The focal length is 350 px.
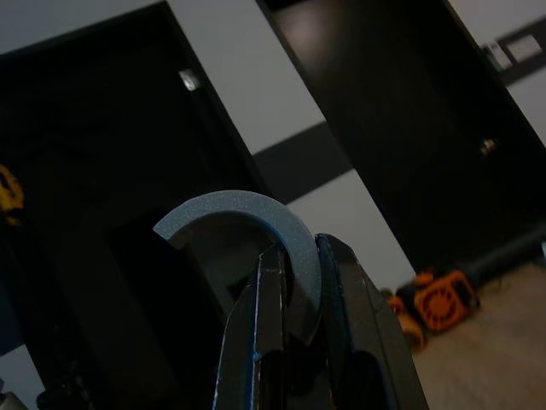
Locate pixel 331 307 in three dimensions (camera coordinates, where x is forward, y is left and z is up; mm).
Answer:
(80, -13, -23)

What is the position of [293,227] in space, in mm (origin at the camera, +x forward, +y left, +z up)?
(99, -5, -6)

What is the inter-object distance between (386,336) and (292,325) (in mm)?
25

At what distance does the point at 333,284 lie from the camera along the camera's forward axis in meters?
0.083

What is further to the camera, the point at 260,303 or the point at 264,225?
the point at 264,225

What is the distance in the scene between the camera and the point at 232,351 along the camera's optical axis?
0.229 ft

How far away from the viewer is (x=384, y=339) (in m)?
0.069

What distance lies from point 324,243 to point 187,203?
0.132 ft

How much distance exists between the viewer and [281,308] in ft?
0.247

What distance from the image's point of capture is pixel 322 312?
0.086 meters

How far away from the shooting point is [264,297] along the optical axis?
0.078 meters

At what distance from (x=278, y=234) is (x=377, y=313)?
3.5 cm

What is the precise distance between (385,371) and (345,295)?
17 millimetres

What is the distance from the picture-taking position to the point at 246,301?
3.16 inches

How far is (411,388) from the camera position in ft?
0.206

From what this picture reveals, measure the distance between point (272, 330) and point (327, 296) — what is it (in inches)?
0.77

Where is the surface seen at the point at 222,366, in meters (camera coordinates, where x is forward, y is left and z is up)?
(0.067, 0.010, -0.031)

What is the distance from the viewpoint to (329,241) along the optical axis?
3.71 inches
